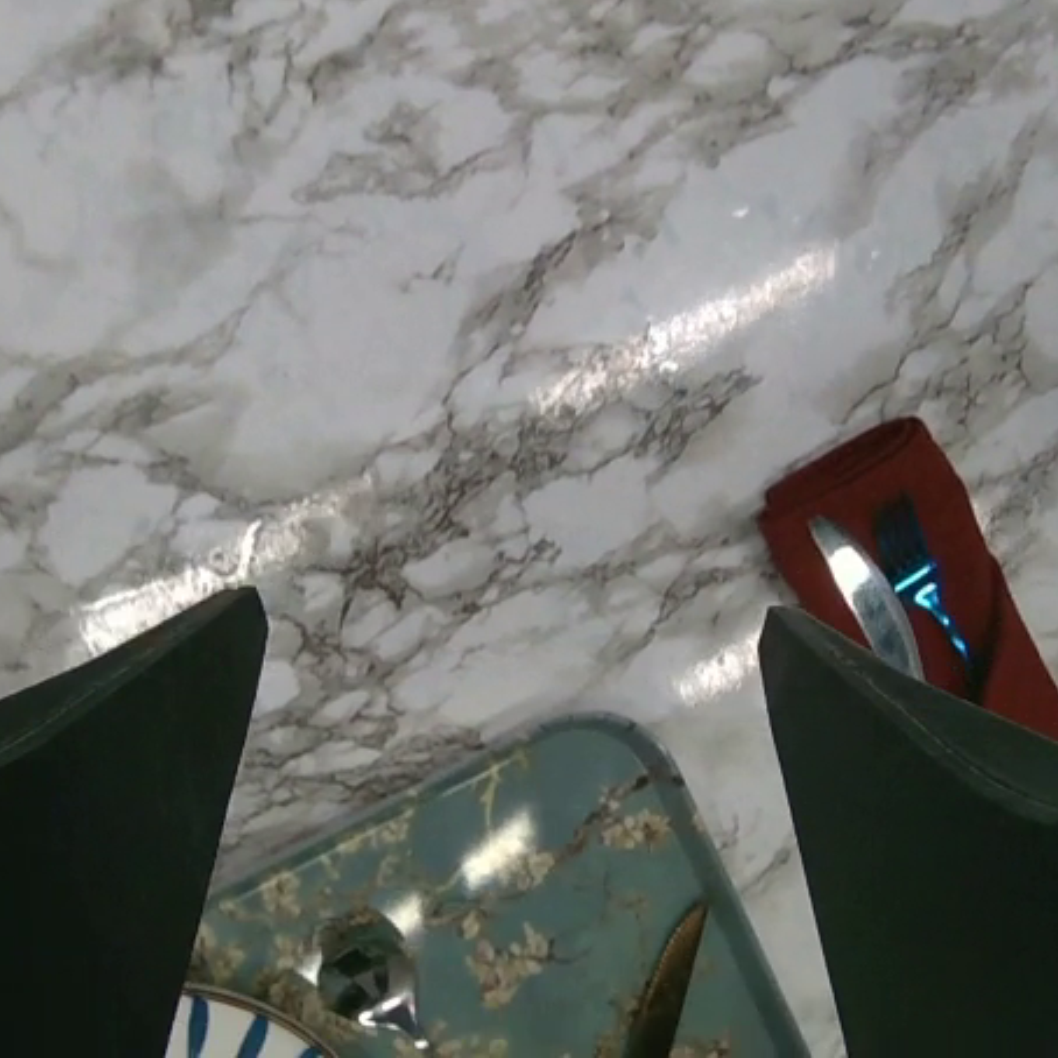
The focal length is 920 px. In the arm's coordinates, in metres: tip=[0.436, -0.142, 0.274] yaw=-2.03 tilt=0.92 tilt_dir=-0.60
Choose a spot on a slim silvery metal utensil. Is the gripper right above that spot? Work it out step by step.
Slim silvery metal utensil: at (875, 604)
Going straight down, the gripper lands at: (423, 574)
Offset right in the picture ≈ 0.201 m
Offset up in the picture ≈ -0.014 m
Picture right, in the arm's axes = (cos(yaw), sin(yaw)) = (cos(-2.03), sin(-2.03)) = (-0.443, -0.896)
Picture up, in the arm's axes = (-sin(yaw), cos(yaw)) = (0.896, -0.443)
Move = offset right × picture right + offset up × picture up = 0.201 × (-0.443, -0.896) + (-0.014) × (0.896, -0.443) = (-0.102, -0.174) m
Target = tip + move = (0.436, -0.142) + (-0.102, -0.174) = (0.334, -0.316) m
Distance to move = √((-0.102)² + (-0.174)²) = 0.202 m
Lined up (within 0.02 m)? 0.202 ≥ 0.02, so no
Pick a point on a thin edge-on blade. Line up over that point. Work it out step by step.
Thin edge-on blade: at (658, 1021)
Going straight down, the gripper lands at: (423, 574)
Offset right in the picture ≈ 0.106 m
Offset up in the picture ≈ -0.202 m
Picture right, in the arm's axes = (cos(yaw), sin(yaw)) = (cos(-2.03), sin(-2.03)) = (-0.443, -0.896)
Picture up, in the arm's axes = (-sin(yaw), cos(yaw)) = (0.896, -0.443)
Move = offset right × picture right + offset up × picture up = 0.106 × (-0.443, -0.896) + (-0.202) × (0.896, -0.443) = (-0.228, -0.005) m
Target = tip + move = (0.436, -0.142) + (-0.228, -0.005) = (0.208, -0.147) m
Distance to move = √((-0.228)² + (-0.005)²) = 0.228 m
Already lined up (within 0.02 m)? 0.228 ≥ 0.02, so no
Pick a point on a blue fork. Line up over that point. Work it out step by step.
Blue fork: at (912, 567)
Going straight down, the gripper lands at: (423, 574)
Offset right in the picture ≈ 0.219 m
Offset up in the picture ≈ 0.002 m
Picture right, in the arm's axes = (cos(yaw), sin(yaw)) = (cos(-2.03), sin(-2.03)) = (-0.443, -0.896)
Picture up, in the arm's axes = (-sin(yaw), cos(yaw)) = (0.896, -0.443)
Move = offset right × picture right + offset up × picture up = 0.219 × (-0.443, -0.896) + 0.002 × (0.896, -0.443) = (-0.095, -0.197) m
Target = tip + move = (0.436, -0.142) + (-0.095, -0.197) = (0.341, -0.339) m
Distance to move = √((-0.095)² + (-0.197)²) = 0.219 m
Already lined up (within 0.02 m)? 0.219 ≥ 0.02, so no
